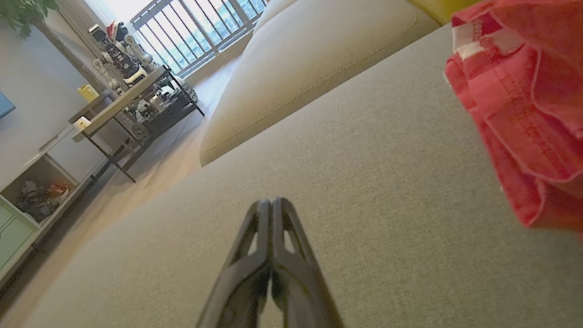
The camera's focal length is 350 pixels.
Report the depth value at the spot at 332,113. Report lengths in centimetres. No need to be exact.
Approx. 40cm.
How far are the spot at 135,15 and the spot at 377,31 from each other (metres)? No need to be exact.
Approx. 4.17m.
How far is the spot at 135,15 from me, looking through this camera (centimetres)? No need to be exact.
Approx. 402cm.
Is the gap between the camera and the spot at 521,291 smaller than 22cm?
Yes.
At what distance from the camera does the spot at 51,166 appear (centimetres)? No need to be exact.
Approx. 247cm.
